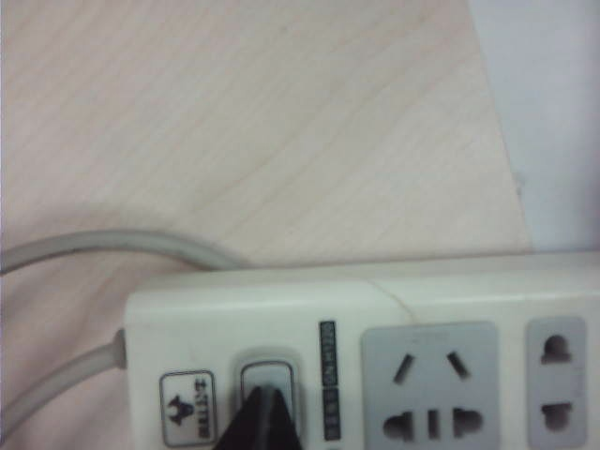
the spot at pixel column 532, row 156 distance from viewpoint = 14 cm
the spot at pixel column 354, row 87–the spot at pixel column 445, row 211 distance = 5 cm
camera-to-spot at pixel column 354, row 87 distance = 14 cm
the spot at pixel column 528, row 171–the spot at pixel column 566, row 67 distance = 4 cm
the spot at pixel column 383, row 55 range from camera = 14 cm
